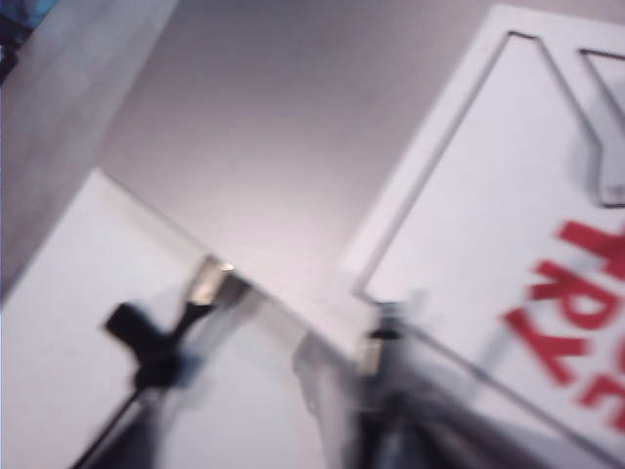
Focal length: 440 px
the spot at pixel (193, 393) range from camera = 0.145 metres
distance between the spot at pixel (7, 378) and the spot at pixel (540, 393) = 0.222 metres
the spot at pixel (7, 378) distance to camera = 0.203 metres
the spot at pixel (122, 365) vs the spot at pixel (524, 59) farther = the spot at pixel (122, 365)
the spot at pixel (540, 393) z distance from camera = 0.088 metres
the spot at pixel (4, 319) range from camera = 0.216 metres
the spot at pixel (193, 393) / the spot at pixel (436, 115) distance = 0.113 metres
